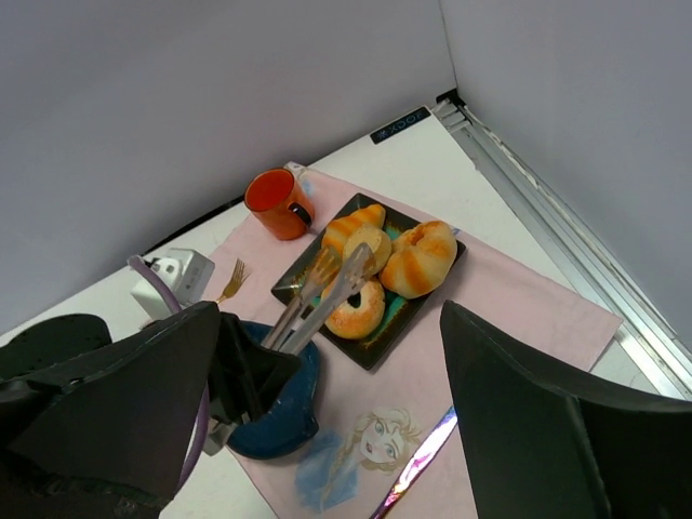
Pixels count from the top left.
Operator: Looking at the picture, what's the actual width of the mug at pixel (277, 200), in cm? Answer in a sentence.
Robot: The mug at pixel (277, 200) is roughly 8.2 centimeters across.
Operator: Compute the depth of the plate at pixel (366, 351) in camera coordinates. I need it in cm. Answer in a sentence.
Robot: The camera is separated from the plate at pixel (366, 351) by 52.8 centimeters.
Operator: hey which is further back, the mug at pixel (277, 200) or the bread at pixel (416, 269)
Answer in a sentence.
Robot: Of the mug at pixel (277, 200) and the bread at pixel (416, 269), the camera is farther from the mug.
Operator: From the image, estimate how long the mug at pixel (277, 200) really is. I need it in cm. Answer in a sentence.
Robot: Along its longest axis, the mug at pixel (277, 200) measures 11.7 centimeters.
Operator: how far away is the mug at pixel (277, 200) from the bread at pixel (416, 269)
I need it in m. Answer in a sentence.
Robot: A string stretched from the bread at pixel (416, 269) to the mug at pixel (277, 200) would measure 0.283 meters.
